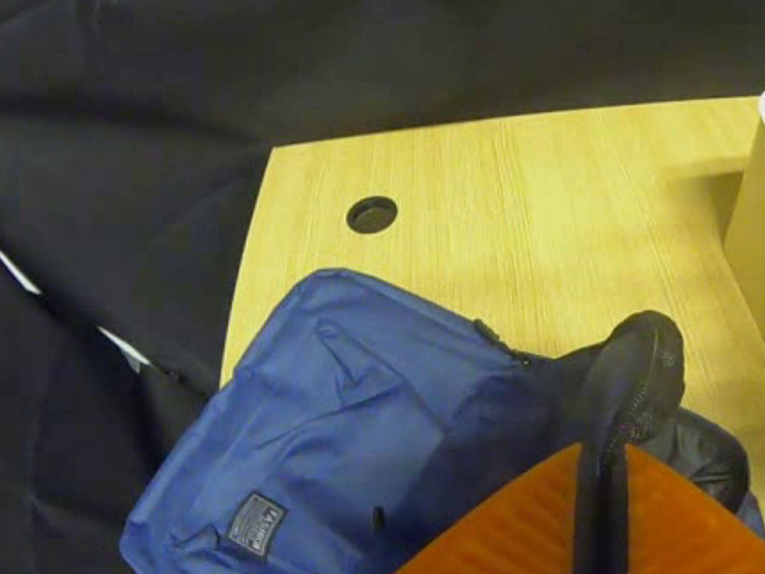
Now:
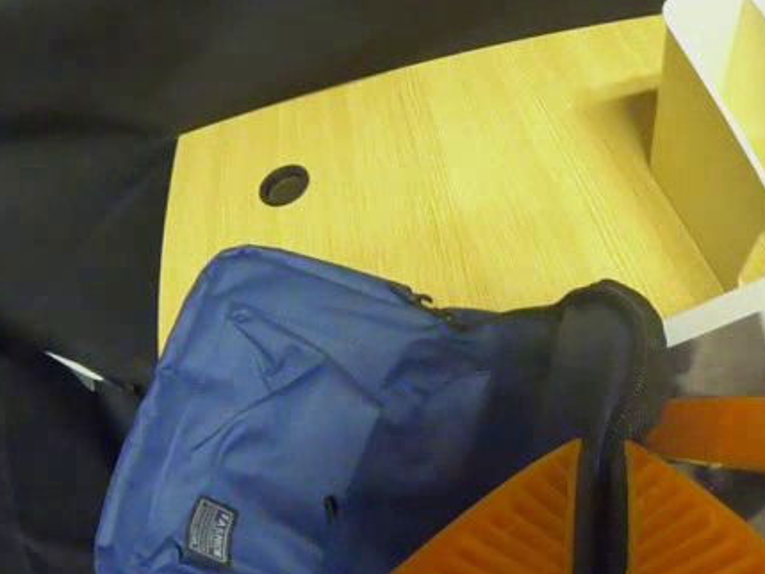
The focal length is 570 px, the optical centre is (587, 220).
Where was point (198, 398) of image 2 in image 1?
[271, 401]
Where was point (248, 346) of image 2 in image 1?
[330, 361]
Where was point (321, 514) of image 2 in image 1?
[369, 522]
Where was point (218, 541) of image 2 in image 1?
[260, 534]
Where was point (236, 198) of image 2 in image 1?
[323, 219]
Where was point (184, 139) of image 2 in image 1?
[278, 153]
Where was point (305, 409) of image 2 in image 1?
[375, 425]
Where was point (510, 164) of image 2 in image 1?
[593, 224]
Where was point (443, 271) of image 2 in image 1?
[517, 319]
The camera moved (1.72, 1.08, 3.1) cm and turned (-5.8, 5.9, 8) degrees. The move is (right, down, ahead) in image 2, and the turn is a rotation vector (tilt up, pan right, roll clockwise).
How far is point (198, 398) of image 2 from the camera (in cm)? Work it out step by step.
Match in image 1: (271, 401)
Lens distortion: too large to triangulate
Estimated depth ≈ 28.2 cm
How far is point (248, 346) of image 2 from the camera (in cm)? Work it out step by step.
Match in image 1: (330, 361)
Lens distortion: too large to triangulate
Estimated depth ≈ 30.7 cm
